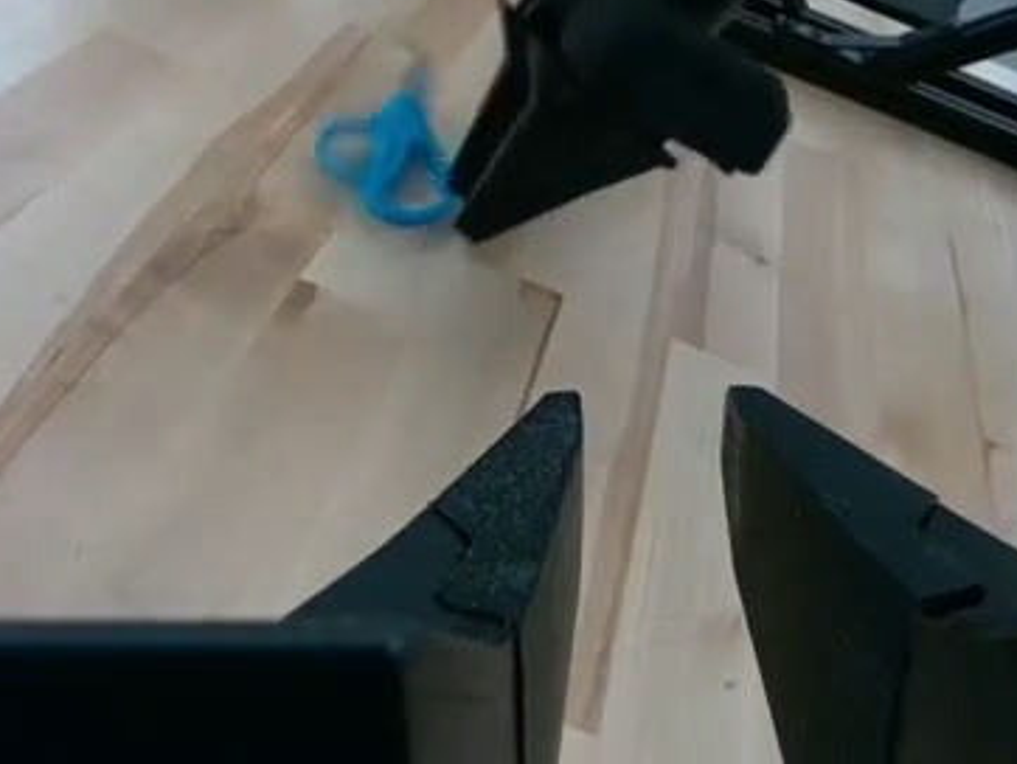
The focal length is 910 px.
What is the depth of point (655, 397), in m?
0.319
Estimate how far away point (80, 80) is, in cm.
34.6
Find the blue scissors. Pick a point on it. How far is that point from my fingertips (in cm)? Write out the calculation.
Where the fingertips would meet: pixel (654, 427), depth ~ 11.0 cm
Blue scissors: pixel (377, 147), depth ~ 36.7 cm
Forward = object depth - fingertip depth = 36.7 - 11.0 = 25.7 cm
Right of the fingertips ~ -8.7 cm
Down from the fingertips ~ -6.8 cm
Distance = sqrt(forward**2 + right**2 + down**2) = sqrt(25.7**2 + (-8.7)**2 + (-6.8)**2) = 28.0 cm
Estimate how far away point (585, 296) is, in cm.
34.8
